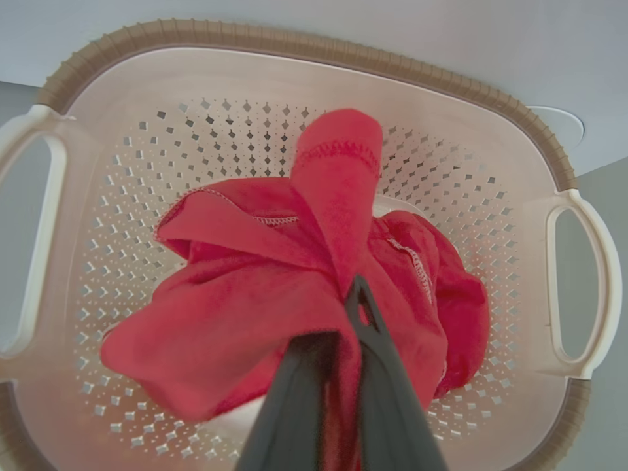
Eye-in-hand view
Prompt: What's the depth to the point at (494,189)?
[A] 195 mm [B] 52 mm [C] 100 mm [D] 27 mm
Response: A

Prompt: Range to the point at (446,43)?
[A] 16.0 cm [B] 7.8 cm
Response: A

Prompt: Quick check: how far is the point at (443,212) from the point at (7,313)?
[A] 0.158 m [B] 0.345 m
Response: B

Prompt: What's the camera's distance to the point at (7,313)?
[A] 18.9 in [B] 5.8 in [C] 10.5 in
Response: C

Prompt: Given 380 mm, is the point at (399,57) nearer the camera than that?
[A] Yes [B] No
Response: A

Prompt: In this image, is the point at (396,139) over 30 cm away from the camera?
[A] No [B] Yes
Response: A

